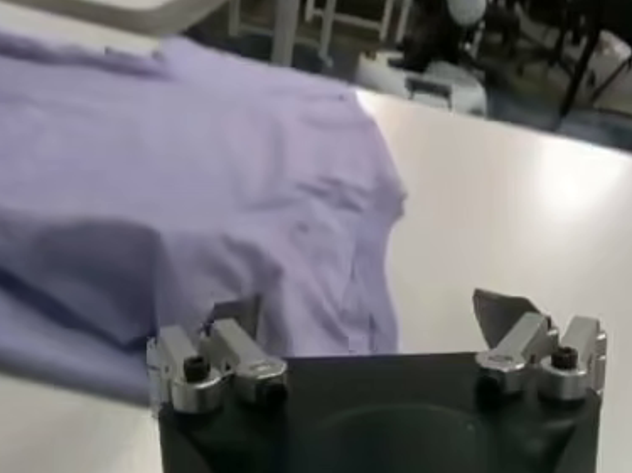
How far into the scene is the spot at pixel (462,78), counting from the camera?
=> about 2.280 meters
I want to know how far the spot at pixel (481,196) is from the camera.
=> about 0.388 meters
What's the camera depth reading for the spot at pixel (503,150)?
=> about 0.461 meters
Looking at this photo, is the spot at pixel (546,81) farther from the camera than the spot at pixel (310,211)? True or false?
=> true
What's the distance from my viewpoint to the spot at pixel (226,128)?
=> about 0.409 meters
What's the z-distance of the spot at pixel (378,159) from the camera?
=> about 0.407 meters
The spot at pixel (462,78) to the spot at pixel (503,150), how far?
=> about 1.968 meters
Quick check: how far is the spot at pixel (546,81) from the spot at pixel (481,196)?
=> about 3.455 meters
